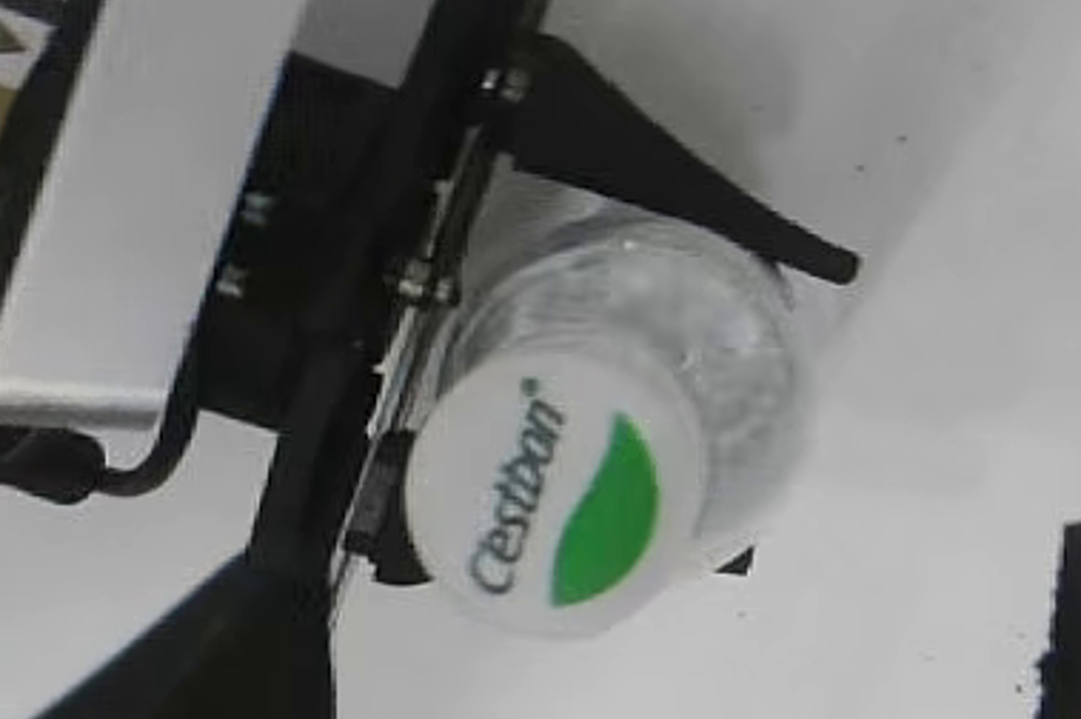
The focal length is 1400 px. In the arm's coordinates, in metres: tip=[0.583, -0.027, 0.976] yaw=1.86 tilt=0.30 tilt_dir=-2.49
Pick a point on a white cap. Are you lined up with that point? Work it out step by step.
White cap: at (560, 466)
Where the gripper would land: (719, 543)
Gap right in the image: about -0.016 m
Gap up in the image: about 0.010 m
Image right, in the arm's axes = (cos(yaw), sin(yaw)) = (cos(1.86), sin(1.86)) = (-0.285, 0.958)
Image up, in the arm's axes = (-sin(yaw), cos(yaw)) = (-0.958, -0.285)
Move = gap right * image right + gap up * image up = -0.016 * (-0.285, 0.958) + 0.010 * (-0.958, -0.285) = (-0.005, -0.018) m
Goal = tip + move = (0.583, -0.027) + (-0.005, -0.018) = (0.578, -0.045) m
Distance to move = sqrt((-0.005)^2 + (-0.018)^2) = 0.019 m
Lined up (within 0.02 m)? 0.019 < 0.02, so yes
